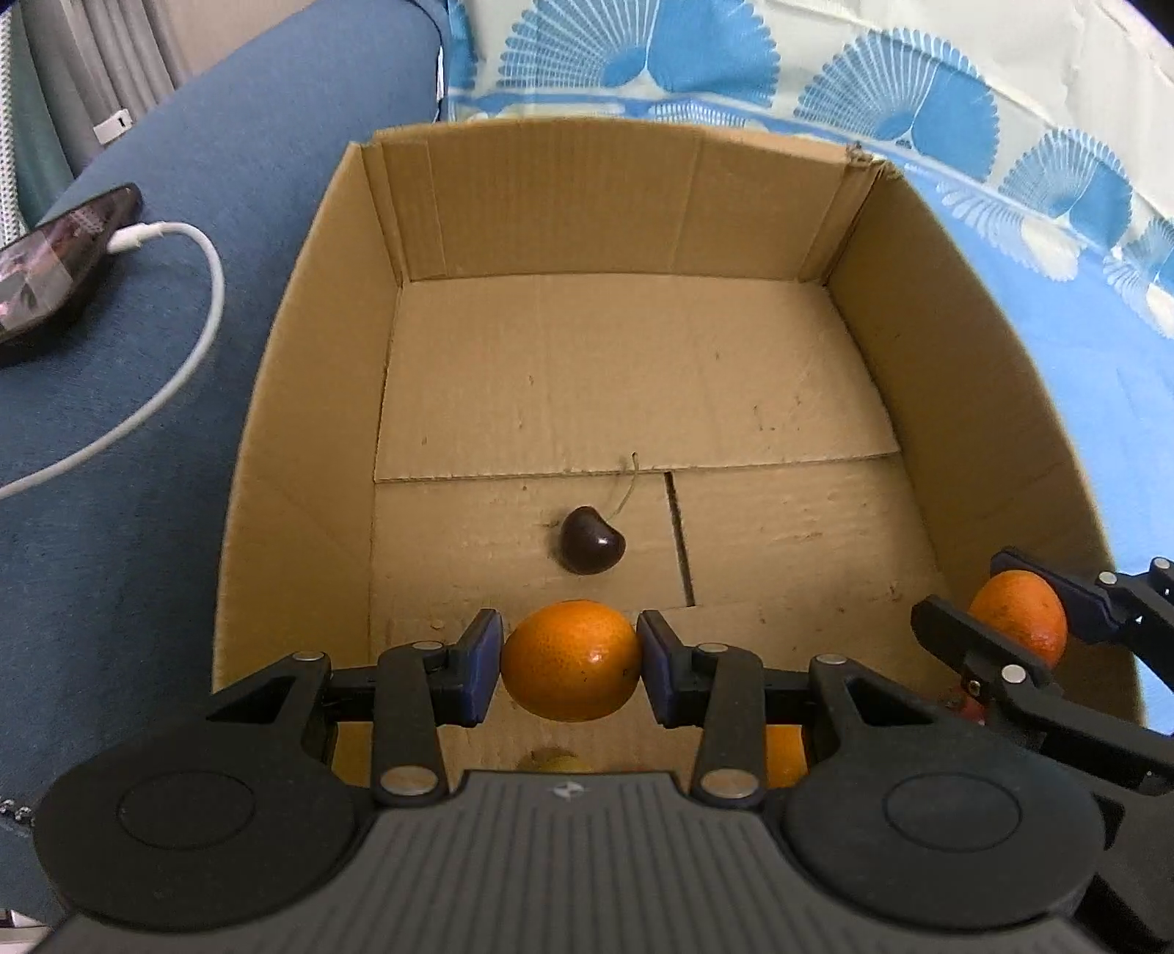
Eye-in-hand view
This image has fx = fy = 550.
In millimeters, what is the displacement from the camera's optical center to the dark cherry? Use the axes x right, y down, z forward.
(8, 23, 209)
